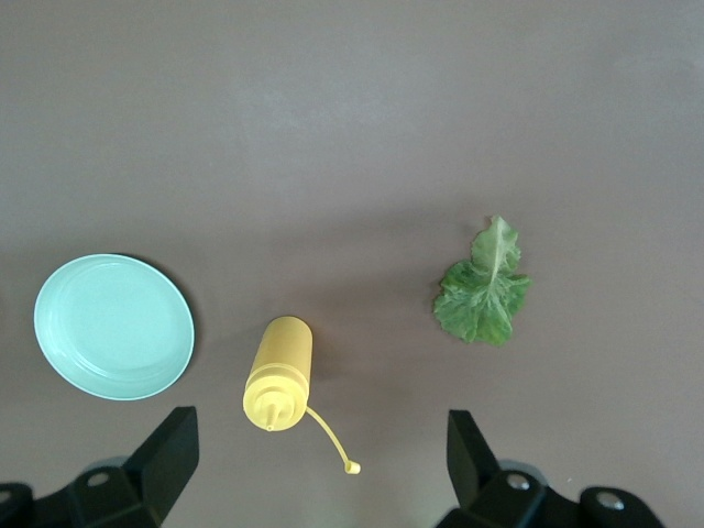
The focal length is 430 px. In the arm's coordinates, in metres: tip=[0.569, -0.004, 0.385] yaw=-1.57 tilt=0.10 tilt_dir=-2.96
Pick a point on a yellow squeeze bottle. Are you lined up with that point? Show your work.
Yellow squeeze bottle: pixel (277, 389)
Where the gripper would land: (337, 248)
Gap right in the picture ≈ -0.057 m
Gap up in the picture ≈ -0.106 m
Picture right, in the arm's axes = (cos(yaw), sin(yaw)) = (cos(-1.57), sin(-1.57)) = (0.001, -1.000)
Picture up, in the arm's axes = (-sin(yaw), cos(yaw)) = (1.000, 0.001)
Move = gap right * picture right + gap up * picture up = -0.057 * (0.001, -1.000) + (-0.106) * (1.000, 0.001) = (-0.106, 0.057) m
New position = tip + move = (0.569, -0.004) + (-0.106, 0.057) = (0.463, 0.053) m
Distance to move = sqrt((-0.106)^2 + 0.057^2) = 0.120 m
Lined up (within 0.02 m)? 0.120 >= 0.02, so no
